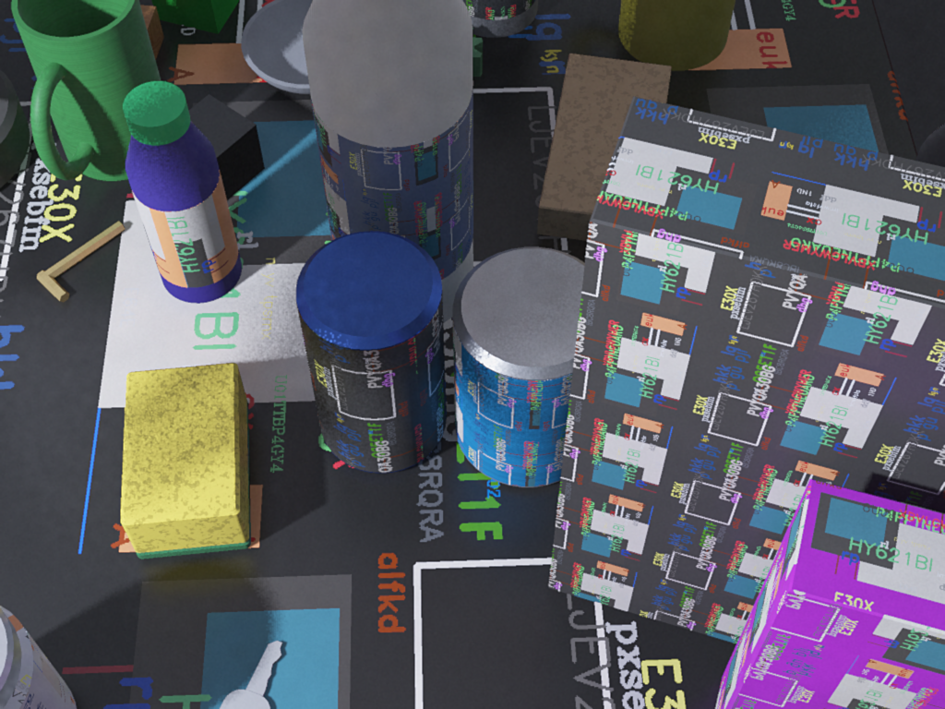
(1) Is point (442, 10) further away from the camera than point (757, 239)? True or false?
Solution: true
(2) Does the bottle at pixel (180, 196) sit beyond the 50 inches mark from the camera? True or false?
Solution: false
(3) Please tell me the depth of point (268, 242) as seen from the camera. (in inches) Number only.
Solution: 30.3
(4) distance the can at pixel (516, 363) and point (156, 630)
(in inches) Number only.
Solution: 8.6
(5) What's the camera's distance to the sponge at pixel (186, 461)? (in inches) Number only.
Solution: 25.4
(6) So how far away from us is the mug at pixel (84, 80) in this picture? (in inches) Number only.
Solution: 28.6
